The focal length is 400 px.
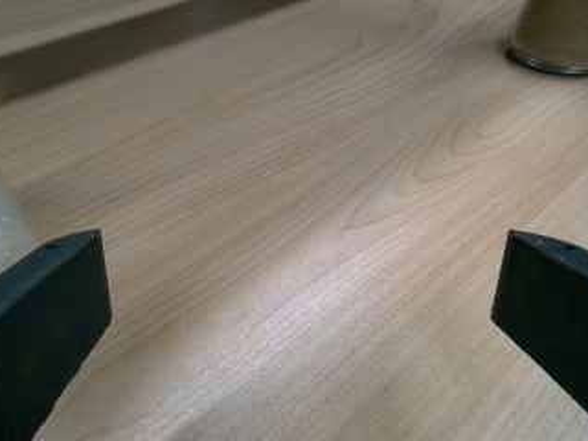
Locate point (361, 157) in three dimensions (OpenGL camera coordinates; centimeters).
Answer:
(3.4, 3.2, -20.7)

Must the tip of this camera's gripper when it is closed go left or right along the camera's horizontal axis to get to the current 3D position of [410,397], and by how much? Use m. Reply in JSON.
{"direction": "right", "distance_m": 0.035}

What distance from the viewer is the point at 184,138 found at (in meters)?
0.215

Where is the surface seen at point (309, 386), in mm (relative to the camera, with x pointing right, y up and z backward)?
(5, -51, -123)

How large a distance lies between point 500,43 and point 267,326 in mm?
298

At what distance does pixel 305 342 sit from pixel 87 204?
0.384ft

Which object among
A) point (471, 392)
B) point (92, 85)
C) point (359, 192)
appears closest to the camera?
point (471, 392)

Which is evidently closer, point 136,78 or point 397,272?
point 397,272

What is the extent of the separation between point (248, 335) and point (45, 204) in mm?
116

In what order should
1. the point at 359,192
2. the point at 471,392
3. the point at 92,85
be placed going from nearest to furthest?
1. the point at 471,392
2. the point at 359,192
3. the point at 92,85

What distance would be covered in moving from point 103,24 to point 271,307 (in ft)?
1.065

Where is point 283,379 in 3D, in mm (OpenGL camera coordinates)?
(-3, -49, -123)

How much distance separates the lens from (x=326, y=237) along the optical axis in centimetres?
16.7

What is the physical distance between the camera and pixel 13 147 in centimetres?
20.4

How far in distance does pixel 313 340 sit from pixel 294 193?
7.4 cm

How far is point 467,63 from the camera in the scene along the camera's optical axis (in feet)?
0.947

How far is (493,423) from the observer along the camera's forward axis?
4.66 inches

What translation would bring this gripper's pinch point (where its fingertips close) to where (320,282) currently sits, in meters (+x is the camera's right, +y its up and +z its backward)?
(0.010, -0.015, -0.037)

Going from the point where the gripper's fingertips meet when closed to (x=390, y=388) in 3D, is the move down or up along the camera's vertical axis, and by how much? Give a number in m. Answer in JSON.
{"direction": "down", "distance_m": 0.043}

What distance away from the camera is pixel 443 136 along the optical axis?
0.730 ft

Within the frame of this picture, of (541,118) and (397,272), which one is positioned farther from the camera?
(541,118)

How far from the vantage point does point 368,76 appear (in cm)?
27.1

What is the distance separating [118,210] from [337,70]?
17.9 cm

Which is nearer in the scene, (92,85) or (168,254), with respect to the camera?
(168,254)

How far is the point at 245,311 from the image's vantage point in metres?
0.140

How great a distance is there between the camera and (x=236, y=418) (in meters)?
0.114

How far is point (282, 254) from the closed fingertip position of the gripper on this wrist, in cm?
4.6
